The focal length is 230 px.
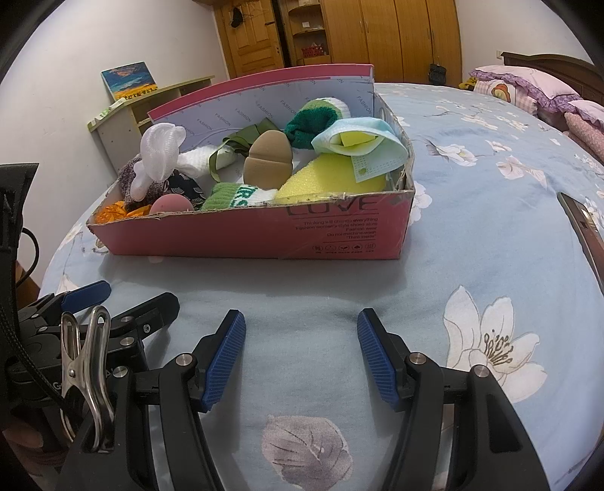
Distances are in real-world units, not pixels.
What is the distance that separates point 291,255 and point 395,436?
0.115 meters

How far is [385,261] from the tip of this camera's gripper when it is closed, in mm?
59

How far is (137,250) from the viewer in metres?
0.168

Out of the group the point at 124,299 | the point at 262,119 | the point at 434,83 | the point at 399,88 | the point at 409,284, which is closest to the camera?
the point at 409,284

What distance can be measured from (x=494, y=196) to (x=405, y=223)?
0.125m

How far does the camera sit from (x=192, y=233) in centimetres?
13.5

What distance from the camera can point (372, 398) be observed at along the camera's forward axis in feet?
0.277

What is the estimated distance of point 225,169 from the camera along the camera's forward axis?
223mm

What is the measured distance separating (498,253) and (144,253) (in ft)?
0.909

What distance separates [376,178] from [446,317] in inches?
3.84

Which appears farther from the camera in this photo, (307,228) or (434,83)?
(434,83)

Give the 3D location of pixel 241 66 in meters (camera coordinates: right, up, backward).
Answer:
(-0.846, 2.626, -2.388)

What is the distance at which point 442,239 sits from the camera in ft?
0.432

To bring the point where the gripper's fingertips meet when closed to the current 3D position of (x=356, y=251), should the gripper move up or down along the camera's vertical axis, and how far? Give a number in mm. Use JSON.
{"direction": "up", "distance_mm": 38}

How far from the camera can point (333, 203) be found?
0.350 feet

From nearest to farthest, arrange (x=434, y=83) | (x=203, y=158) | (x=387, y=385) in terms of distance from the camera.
1. (x=387, y=385)
2. (x=203, y=158)
3. (x=434, y=83)

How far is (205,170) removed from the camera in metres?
0.184

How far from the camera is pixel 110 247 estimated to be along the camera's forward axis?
6.92 inches

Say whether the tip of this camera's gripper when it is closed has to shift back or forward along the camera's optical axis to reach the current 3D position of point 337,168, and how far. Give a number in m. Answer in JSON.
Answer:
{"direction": "forward", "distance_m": 0.026}

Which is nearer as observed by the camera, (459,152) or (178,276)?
(178,276)

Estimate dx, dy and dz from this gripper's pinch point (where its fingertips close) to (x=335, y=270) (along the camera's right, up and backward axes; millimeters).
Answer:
(18, 27, -5)

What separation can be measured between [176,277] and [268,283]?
0.073 metres

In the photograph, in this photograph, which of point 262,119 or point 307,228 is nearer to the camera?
point 307,228

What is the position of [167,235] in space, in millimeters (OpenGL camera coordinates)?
(-93, 13, -141)

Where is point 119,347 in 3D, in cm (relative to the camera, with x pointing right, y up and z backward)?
(-7.7, -4.0, -7.0)

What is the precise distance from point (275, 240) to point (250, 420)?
0.097m

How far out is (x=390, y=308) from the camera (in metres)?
0.112
